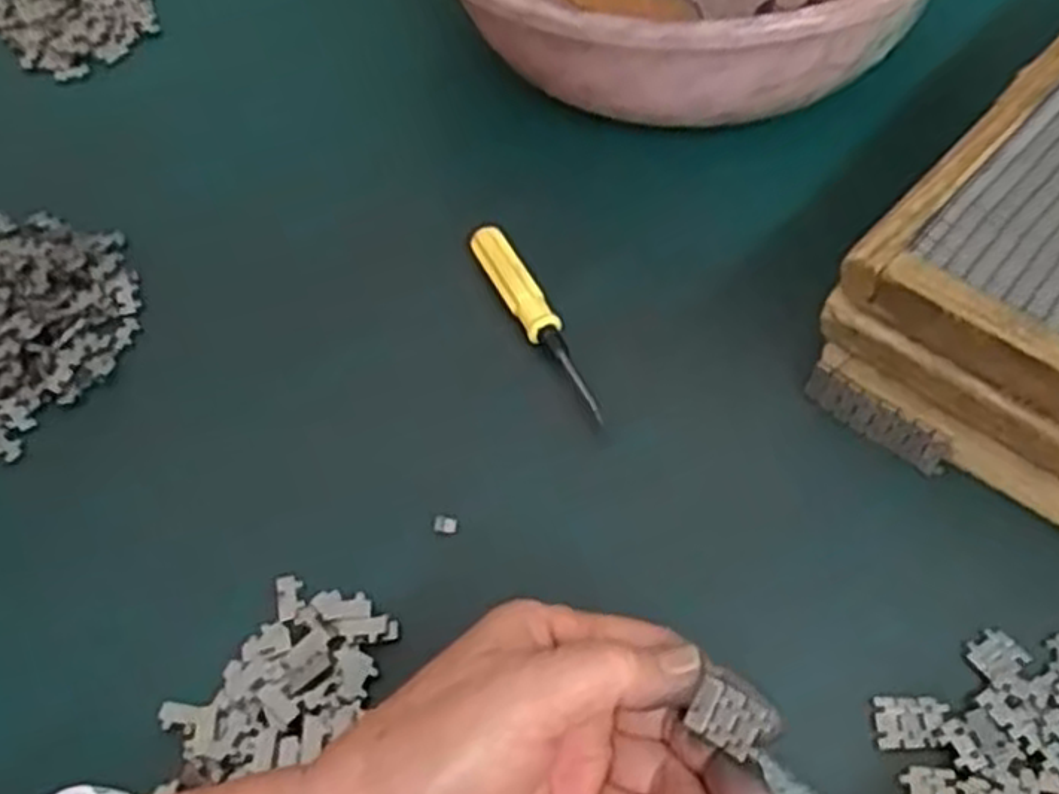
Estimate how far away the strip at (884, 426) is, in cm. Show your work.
Opposite edges: (808, 377), (945, 466)
Real size parallel to the image plane ≈ 6.6 cm
Apparent size = √((945 - 808)² + (466 - 377)²) = 163 px
Focal length ≈ 1050 px
Distance from the camera = focal length × real size / apparent size = 1050 × 6.6 / 163 = 42.5 cm
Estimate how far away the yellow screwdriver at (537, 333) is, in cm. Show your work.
Opposite edges: (474, 231), (603, 426)
Real size parallel to the image plane ≈ 10.2 cm
Apparent size = √((603 - 474)² + (426 - 231)²) = 234 px
Distance from the camera = focal length × real size / apparent size = 1050 × 10.2 / 234 = 45.8 cm
